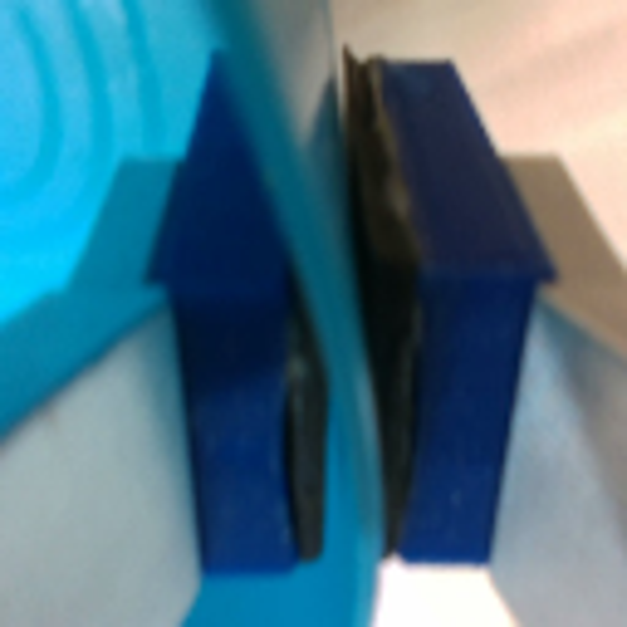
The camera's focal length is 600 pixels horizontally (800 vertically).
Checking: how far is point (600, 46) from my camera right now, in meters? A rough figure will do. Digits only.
0.17
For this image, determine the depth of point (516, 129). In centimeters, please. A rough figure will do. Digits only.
18
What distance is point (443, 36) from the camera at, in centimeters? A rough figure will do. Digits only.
18
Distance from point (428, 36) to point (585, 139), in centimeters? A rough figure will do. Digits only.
5
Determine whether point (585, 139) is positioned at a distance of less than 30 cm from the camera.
yep
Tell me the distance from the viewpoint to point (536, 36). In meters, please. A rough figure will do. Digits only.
0.17
